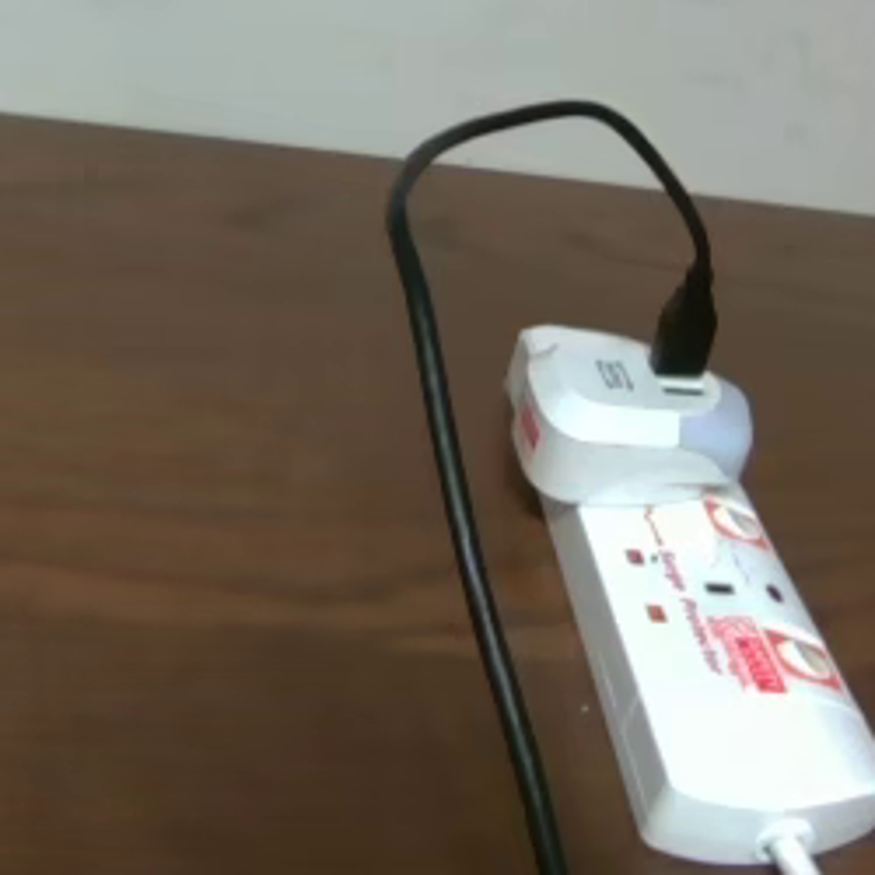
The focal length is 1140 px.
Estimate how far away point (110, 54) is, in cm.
58.1
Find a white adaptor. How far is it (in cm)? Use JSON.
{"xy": [750, 761], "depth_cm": 27.3}
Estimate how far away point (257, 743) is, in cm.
28.5
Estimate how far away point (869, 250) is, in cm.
60.1
